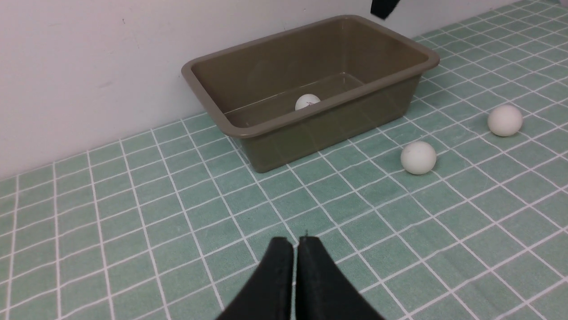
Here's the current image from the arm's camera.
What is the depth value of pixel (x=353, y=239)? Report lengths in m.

About 0.431 m.

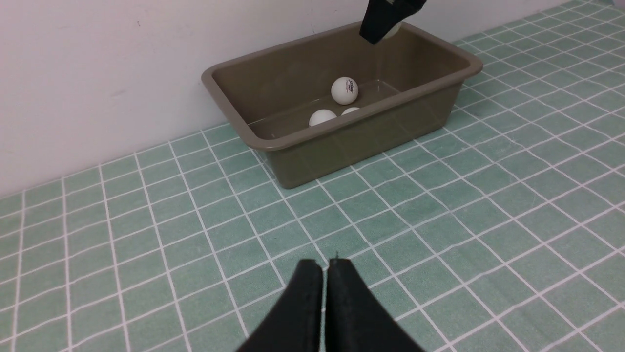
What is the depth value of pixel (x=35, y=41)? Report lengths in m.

About 0.508 m.

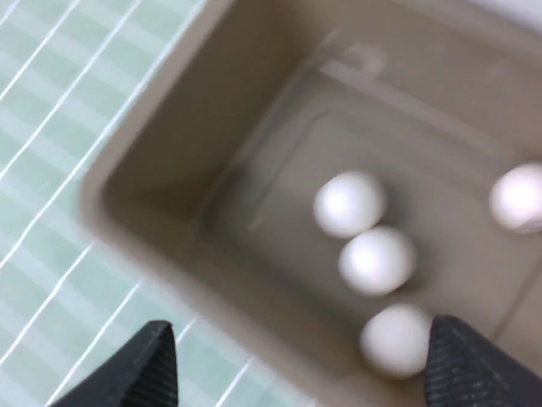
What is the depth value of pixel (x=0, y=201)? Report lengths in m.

About 0.427 m.

